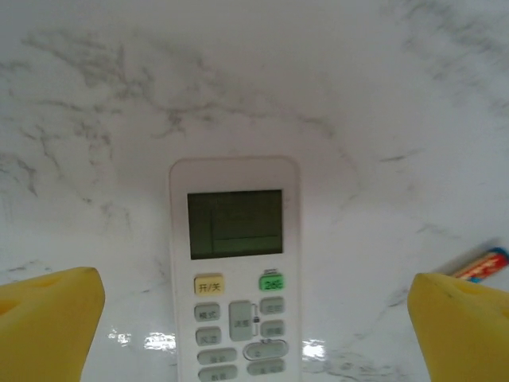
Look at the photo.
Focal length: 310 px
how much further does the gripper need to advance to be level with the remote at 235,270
1.1 inches

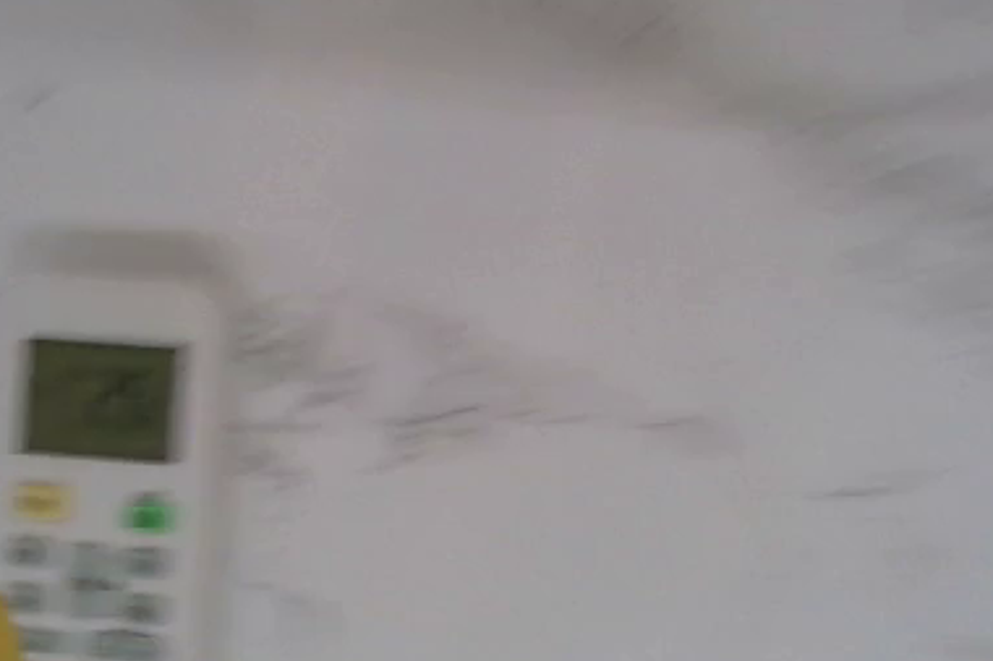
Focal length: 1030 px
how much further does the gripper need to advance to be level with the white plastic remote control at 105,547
4.2 inches

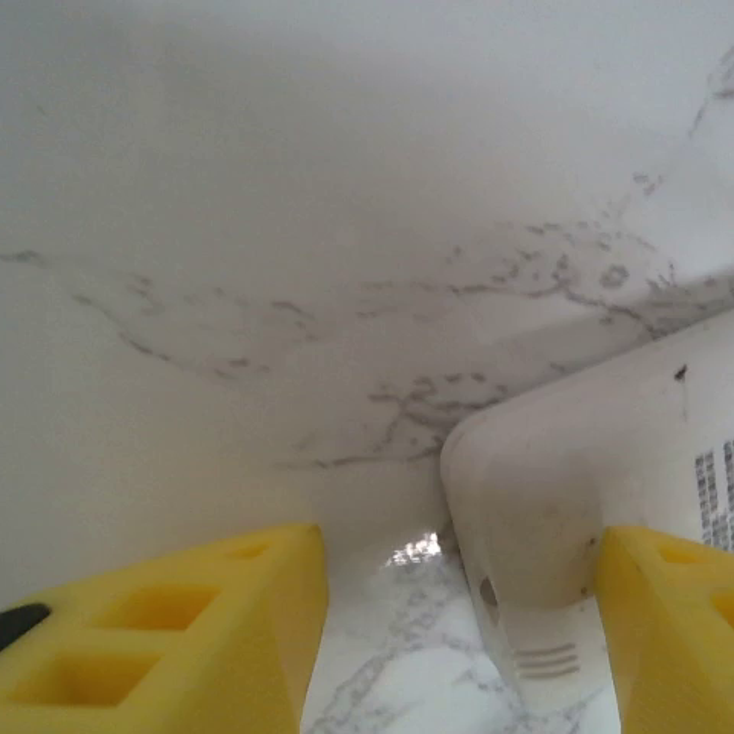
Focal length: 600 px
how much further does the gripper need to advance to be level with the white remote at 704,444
0.4 inches

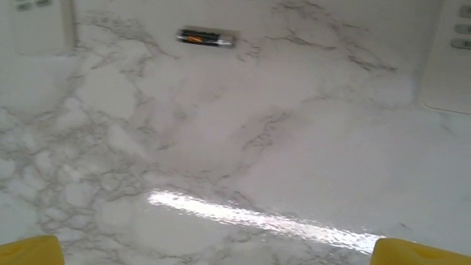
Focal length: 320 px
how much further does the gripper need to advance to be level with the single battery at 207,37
6.3 inches

